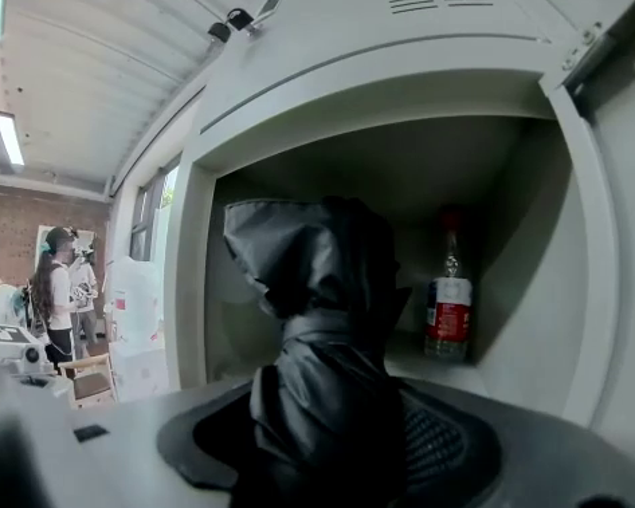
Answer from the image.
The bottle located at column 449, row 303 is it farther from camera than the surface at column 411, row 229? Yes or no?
No.
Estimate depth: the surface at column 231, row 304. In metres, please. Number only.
0.194
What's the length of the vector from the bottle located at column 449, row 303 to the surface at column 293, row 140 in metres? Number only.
0.263
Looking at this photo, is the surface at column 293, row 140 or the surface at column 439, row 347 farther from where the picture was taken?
surface at column 439, row 347
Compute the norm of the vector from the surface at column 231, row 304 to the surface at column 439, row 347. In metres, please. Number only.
0.268
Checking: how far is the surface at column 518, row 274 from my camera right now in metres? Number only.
0.126
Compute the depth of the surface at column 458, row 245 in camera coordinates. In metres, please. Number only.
0.252
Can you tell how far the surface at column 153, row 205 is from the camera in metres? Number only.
2.169
